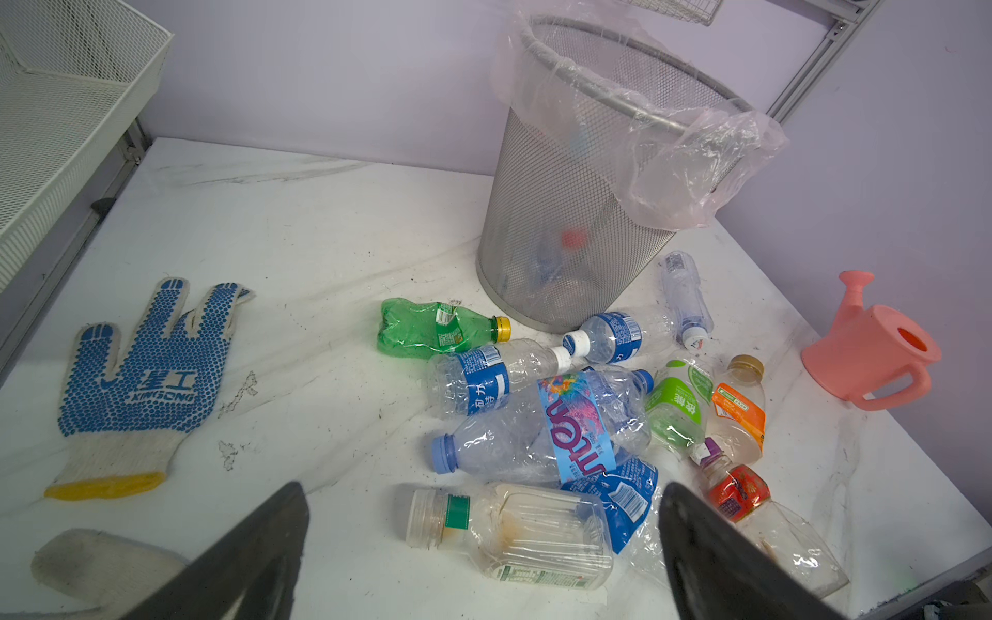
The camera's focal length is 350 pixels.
[request] Would the blue-dotted work glove at pixel (136, 403) remain out of reach after the fingertips travel 20 in straight toward it? (yes/no)
[reply] no
[request] Straight-line distance from the fingertips of the gripper to the bottle at pixel (532, 535): greater than 19 in? (yes/no)
[reply] no
